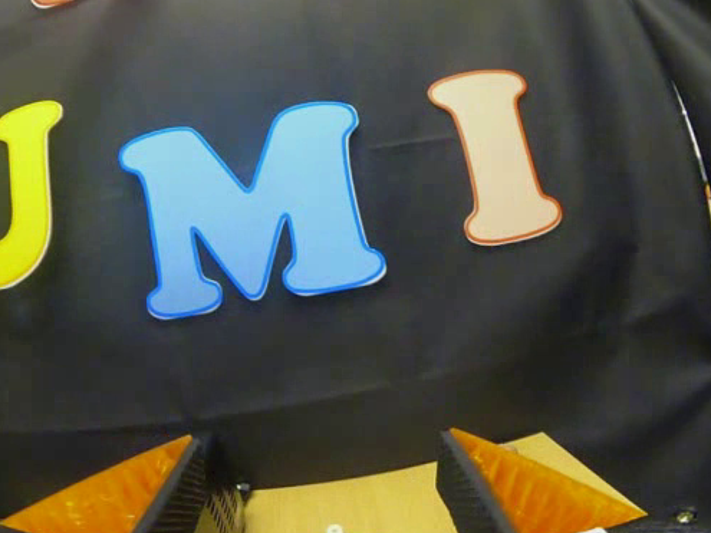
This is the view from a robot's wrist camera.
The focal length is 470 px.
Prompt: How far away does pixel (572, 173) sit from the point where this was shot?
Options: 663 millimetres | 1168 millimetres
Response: 663 millimetres

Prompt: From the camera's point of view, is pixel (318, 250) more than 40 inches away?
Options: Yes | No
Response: No

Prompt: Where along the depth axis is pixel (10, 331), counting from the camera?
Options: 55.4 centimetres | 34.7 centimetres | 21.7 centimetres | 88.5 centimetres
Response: 55.4 centimetres

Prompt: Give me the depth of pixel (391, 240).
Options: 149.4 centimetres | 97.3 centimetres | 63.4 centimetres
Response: 63.4 centimetres

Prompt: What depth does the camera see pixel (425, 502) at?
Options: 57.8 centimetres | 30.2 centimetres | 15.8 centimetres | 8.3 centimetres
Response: 57.8 centimetres

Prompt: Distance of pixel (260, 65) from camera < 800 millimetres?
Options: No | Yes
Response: Yes

